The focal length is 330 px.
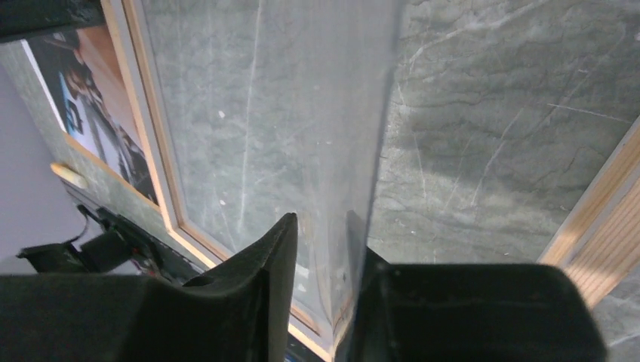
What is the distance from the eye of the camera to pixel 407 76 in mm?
146

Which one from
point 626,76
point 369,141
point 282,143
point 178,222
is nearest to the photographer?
point 626,76

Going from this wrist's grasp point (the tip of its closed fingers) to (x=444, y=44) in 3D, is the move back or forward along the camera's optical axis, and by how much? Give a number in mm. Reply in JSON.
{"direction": "back", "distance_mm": 18}

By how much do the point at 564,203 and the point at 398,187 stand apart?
0.240 ft

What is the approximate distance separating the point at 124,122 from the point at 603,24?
399mm

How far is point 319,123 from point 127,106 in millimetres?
251

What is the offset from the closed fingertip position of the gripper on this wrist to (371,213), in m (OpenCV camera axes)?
(0.033, 0.001, 0.047)

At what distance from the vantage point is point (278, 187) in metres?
0.24

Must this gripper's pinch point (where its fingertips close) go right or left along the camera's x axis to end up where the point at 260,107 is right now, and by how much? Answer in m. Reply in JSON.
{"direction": "left", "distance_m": 0.037}

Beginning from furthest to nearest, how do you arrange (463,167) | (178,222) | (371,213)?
(178,222) → (371,213) → (463,167)

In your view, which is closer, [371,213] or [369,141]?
[369,141]

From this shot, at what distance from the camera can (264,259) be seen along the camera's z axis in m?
0.09

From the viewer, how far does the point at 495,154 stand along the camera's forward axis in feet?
0.45

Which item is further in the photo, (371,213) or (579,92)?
(371,213)

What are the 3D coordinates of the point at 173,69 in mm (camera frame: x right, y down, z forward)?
(-120, -86, 256)

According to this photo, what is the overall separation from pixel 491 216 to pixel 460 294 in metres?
0.14

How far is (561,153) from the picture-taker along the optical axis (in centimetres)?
12.3

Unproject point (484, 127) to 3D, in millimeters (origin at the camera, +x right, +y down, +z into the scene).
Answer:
(66, -22, 136)

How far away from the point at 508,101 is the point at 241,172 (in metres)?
0.20

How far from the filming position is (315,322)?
0.29m

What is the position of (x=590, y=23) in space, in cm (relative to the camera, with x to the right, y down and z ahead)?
(8.4, -5.0, 10.2)

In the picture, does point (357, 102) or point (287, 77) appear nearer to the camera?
point (357, 102)

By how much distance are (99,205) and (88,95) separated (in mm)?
313

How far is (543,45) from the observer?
11.2cm

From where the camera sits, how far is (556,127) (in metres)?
0.12

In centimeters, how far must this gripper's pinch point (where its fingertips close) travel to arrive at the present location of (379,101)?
6.6

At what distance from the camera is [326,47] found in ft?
0.54
